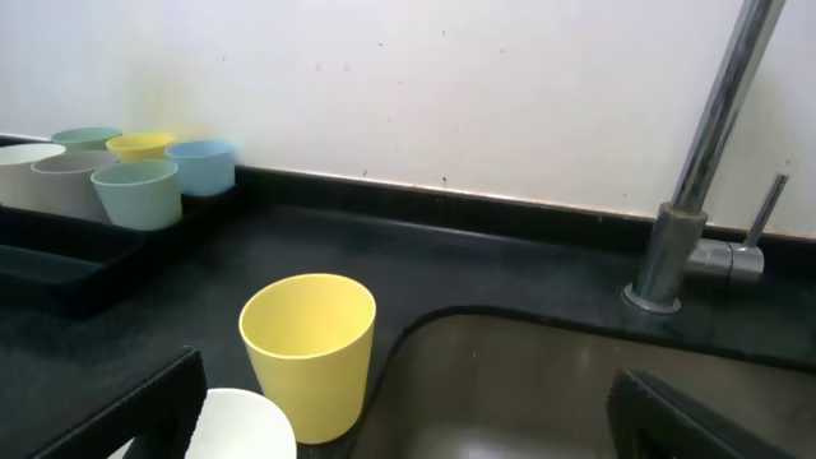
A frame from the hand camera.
fingertips to the faucet (mm) ... 345
approach-axis distance from the fingertips to the yellow cup at (307, 318) (mm) ... 148
the yellow cup at (307, 318) offset left or right of the jaws (mm) ... left 70
